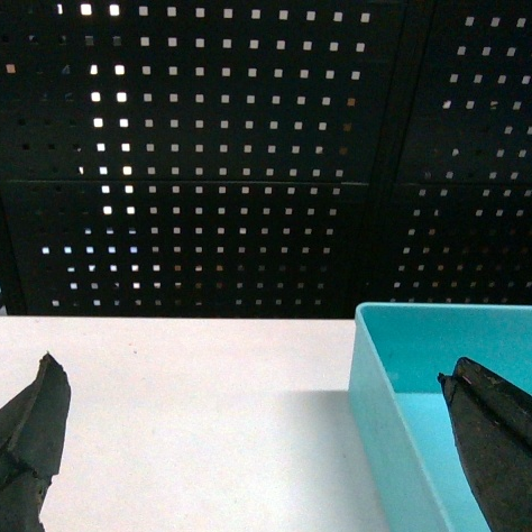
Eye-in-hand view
Question: How far does the hand need to go straight ahead to be even with the light turquoise blue box?
Answer: Approximately 9 centimetres.

Question: What side-to-side motion aligns the claw with the light turquoise blue box?
Answer: Right 10 centimetres.

Question: Based on the wrist camera, what up or down move of the end effector aligns it with the light turquoise blue box?
Answer: Down 16 centimetres.

